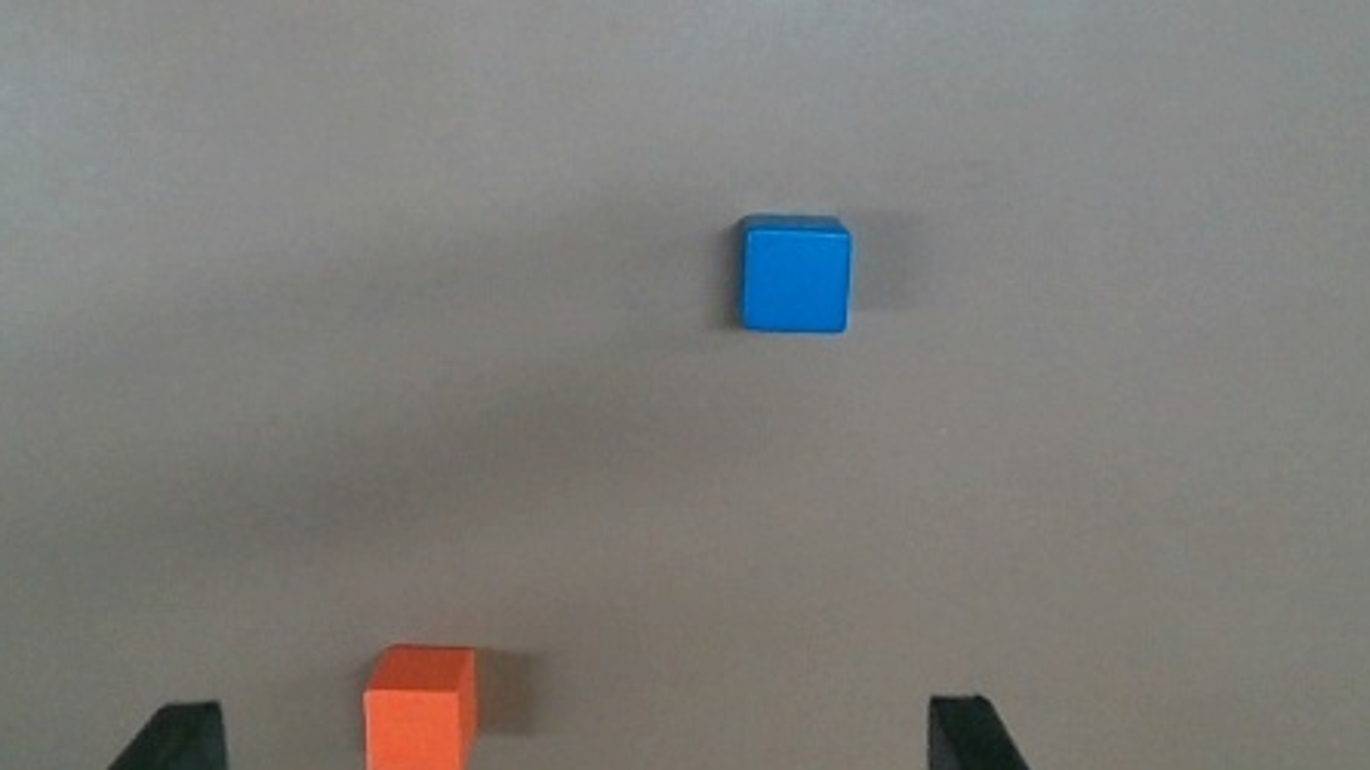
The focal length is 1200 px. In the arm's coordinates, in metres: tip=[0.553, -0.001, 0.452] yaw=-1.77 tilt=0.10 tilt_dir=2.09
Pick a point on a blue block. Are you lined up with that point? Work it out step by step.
Blue block: pixel (795, 278)
Going straight down, the gripper lands at: (694, 241)
Gap right in the picture ≈ 0.049 m
Gap up in the picture ≈ -0.011 m
Picture right, in the arm's axes = (cos(yaw), sin(yaw)) = (cos(-1.77), sin(-1.77)) = (-0.198, -0.980)
Picture up, in the arm's axes = (-sin(yaw), cos(yaw)) = (0.980, -0.198)
Move = gap right * picture right + gap up * picture up = 0.049 * (-0.198, -0.980) + (-0.011) * (0.980, -0.198) = (-0.020, -0.046) m
New position = tip + move = (0.553, -0.001) + (-0.020, -0.046) = (0.533, -0.047) m
Length of the move = sqrt((-0.020)^2 + (-0.046)^2) = 0.050 m
Lined up (within 0.02 m)? 0.050 >= 0.02, so no
